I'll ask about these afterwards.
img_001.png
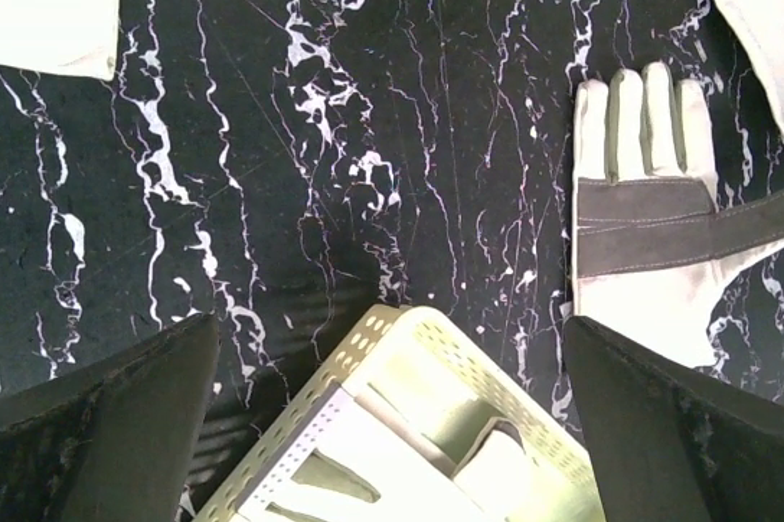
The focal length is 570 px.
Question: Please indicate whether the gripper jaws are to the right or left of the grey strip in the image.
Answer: Left

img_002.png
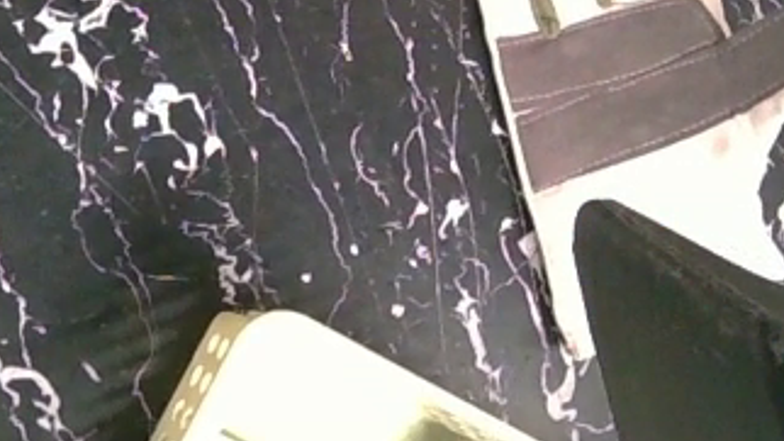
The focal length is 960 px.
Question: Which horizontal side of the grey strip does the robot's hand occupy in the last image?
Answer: Left

